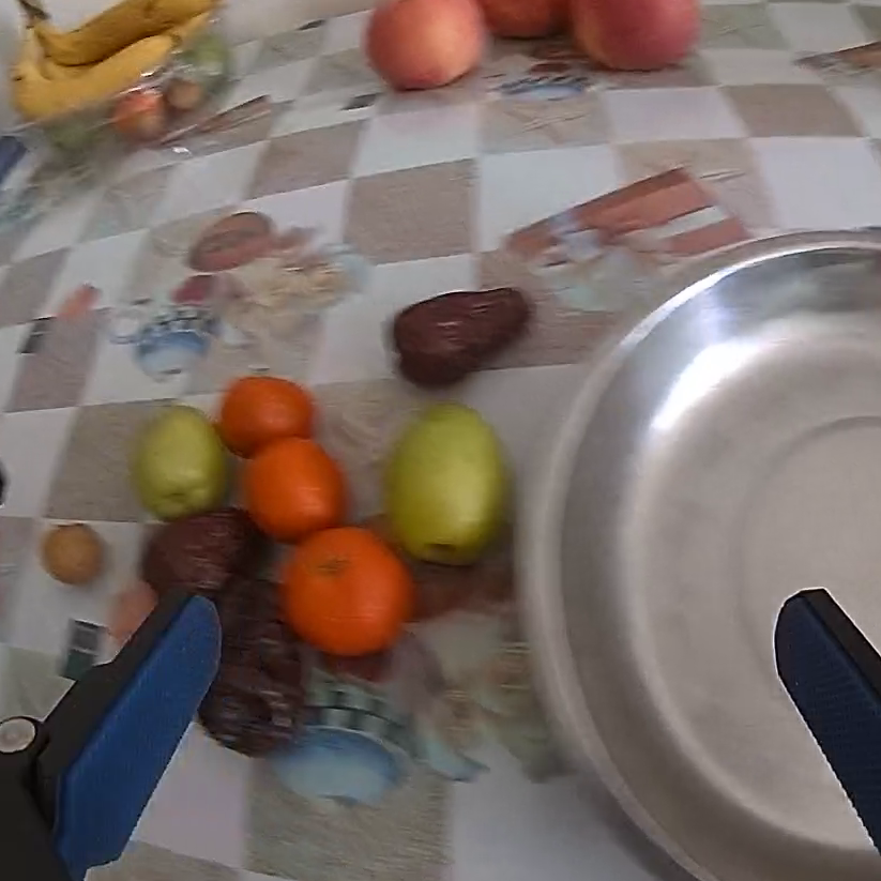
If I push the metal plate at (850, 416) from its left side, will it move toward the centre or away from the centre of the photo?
away from the centre

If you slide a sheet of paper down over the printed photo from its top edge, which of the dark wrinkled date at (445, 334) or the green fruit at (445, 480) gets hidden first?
the dark wrinkled date

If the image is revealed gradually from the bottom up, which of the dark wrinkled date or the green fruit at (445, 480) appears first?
the green fruit

